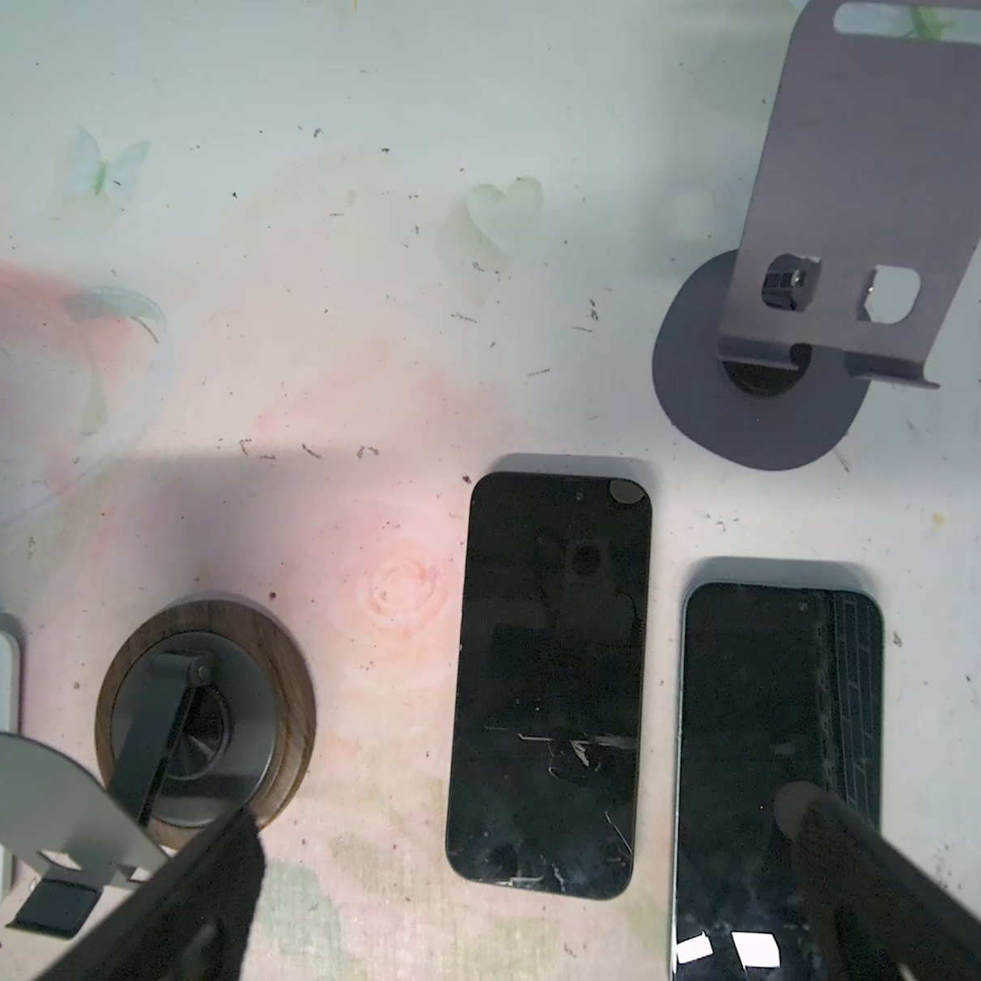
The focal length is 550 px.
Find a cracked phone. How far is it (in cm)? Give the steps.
Pixel: (543, 781)
Opposite edges: (458, 680), (640, 690)
Size in the image = sqrt((640 - 458)^2 + (690 - 680)^2) = 182 px
Real size ≈ 7.1 cm
Depth = focal length * real size / size in the image = 550 * 7.1 / 182 = 21.5 cm
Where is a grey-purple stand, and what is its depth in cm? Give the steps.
Pixel: (902, 117)
Opposite edges: (757, 176), (969, 258)
Size in the image = sqrt((969 - 757)^2 + (258 - 176)^2) = 227 px
Real size ≈ 6.0 cm
Depth = focal length * real size / size in the image = 550 * 6.0 / 227 = 14.5 cm
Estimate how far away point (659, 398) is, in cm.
22.8
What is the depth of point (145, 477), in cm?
24.9
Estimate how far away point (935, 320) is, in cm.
15.4
